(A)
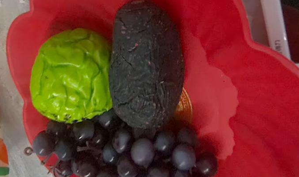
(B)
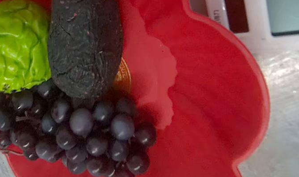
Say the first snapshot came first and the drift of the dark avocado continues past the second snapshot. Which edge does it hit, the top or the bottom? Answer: The top
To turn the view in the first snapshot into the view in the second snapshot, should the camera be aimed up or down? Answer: Down
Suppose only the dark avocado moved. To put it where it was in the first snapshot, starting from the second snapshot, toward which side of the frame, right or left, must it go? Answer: Right
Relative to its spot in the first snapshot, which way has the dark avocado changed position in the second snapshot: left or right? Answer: Left
